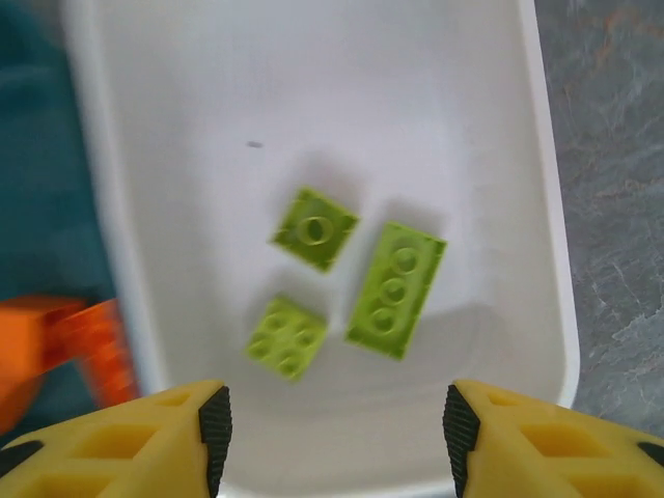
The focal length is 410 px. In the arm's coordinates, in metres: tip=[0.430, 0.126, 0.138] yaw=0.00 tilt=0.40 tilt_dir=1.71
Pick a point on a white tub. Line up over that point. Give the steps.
White tub: pixel (405, 108)
Spot straight below the gripper: (350, 300)
Error right in the picture ≈ 0.028 m
Error up in the picture ≈ 0.098 m
Picture right, in the arm's axes = (cos(yaw), sin(yaw)) = (cos(0.00), sin(0.00)) = (1.000, 0.000)
Picture up, in the arm's axes = (-sin(yaw), cos(yaw)) = (0.000, 1.000)
Move = error right · picture right + error up · picture up = 0.028 · (1.000, 0.000) + 0.098 · (0.000, 1.000) = (0.028, 0.098) m
New position = tip + move = (0.430, 0.126) + (0.028, 0.098) = (0.458, 0.224) m
Distance to move = √(0.028² + 0.098²) = 0.102 m
Lined up to begin with (within 0.02 m)? 0.102 ≥ 0.02, so no
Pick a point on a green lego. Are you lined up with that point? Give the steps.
Green lego: pixel (409, 254)
Spot straight below the gripper: (350, 300)
Error right in the picture ≈ 0.029 m
Error up in the picture ≈ 0.025 m
Picture right, in the arm's axes = (cos(yaw), sin(yaw)) = (cos(0.00), sin(0.00)) = (1.000, 0.000)
Picture up, in the arm's axes = (-sin(yaw), cos(yaw)) = (0.000, 1.000)
Move = error right · picture right + error up · picture up = 0.029 · (1.000, 0.000) + 0.025 · (0.000, 1.000) = (0.029, 0.025) m
New position = tip + move = (0.430, 0.126) + (0.029, 0.025) = (0.459, 0.151) m
Distance to move = √(0.029² + 0.025²) = 0.038 m
Lined up (within 0.02 m)? 0.038 ≥ 0.02, so no
